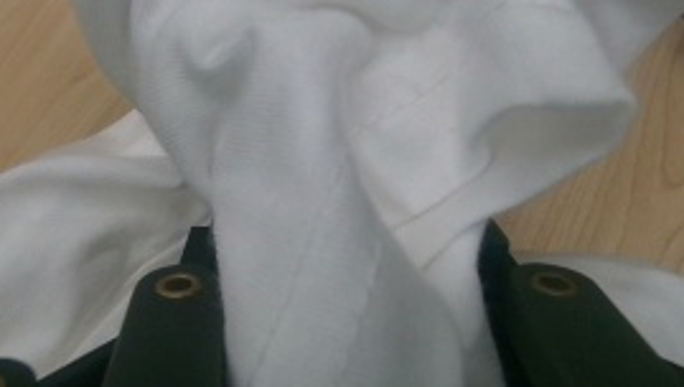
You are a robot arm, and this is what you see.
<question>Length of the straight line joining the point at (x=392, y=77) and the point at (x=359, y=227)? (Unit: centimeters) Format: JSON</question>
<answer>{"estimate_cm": 2.9}</answer>
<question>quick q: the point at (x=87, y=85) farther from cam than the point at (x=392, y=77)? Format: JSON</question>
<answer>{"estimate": true}</answer>
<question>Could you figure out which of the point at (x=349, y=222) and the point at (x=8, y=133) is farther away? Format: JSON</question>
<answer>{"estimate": "point at (x=8, y=133)"}</answer>
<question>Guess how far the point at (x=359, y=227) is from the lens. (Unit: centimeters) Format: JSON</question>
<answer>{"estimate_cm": 7.2}</answer>
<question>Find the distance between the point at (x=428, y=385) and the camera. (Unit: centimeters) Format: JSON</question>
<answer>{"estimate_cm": 7.0}</answer>
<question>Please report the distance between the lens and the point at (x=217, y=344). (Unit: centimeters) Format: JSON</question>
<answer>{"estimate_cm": 6.5}</answer>
